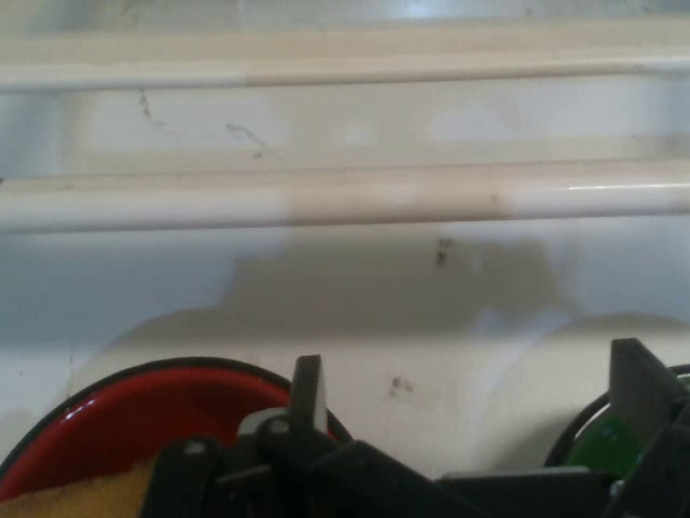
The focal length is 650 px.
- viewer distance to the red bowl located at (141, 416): 26 centimeters
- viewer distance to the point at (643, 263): 33 centimeters
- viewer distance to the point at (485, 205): 21 centimeters
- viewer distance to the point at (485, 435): 30 centimeters
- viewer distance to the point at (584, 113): 36 centimeters
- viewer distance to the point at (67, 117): 37 centimeters
